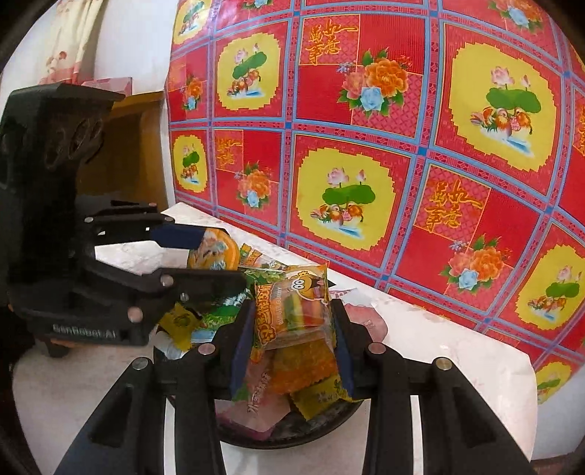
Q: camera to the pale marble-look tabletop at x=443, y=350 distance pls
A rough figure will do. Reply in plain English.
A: About 6 inches from the camera.
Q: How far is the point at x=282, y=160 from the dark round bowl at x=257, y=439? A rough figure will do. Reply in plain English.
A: Straight line: 11 inches.
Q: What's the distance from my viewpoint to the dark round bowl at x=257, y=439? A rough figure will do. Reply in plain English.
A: 4 inches from the camera.
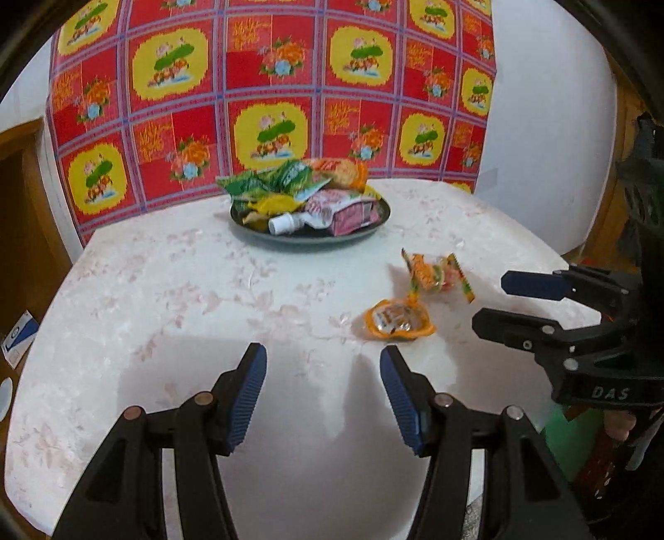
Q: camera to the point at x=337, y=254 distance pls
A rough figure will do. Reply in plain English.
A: About 9 inches from the camera.
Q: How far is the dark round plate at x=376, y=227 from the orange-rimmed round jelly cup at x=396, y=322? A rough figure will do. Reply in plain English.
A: Straight line: 4 inches.
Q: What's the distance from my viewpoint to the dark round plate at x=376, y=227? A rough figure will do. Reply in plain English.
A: 9 inches from the camera.
